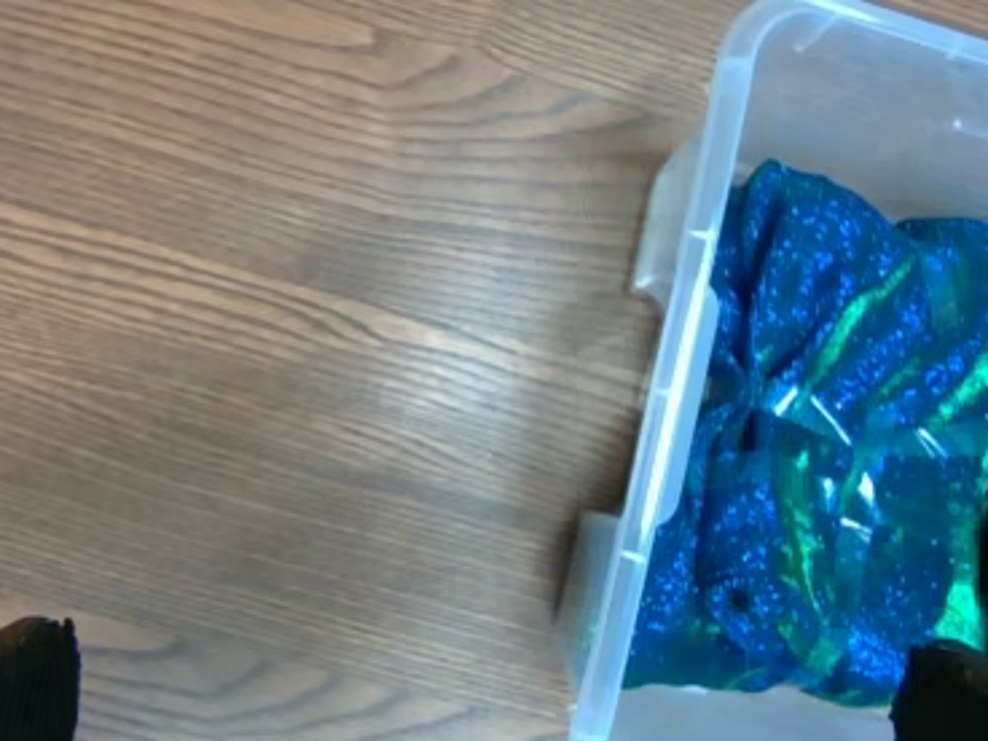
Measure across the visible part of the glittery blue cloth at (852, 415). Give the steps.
Physical size ≈ 18.8 cm
Edges: (797, 685), (892, 225)
Apparent size = √((892 - 797)² + (685 - 225)²) = 470 px
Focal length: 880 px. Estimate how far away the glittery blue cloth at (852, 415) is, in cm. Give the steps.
Depth = focal length · physical size / apparent size = 880 · 18.8 / 470 = 35.2 cm
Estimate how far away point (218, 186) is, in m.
0.39
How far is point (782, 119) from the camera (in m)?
0.35
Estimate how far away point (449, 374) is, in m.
0.40
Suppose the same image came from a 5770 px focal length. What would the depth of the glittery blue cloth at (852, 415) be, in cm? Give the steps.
Depth = focal length · physical size / apparent size = 5770 · 18.8 / 470 = 230.8 cm
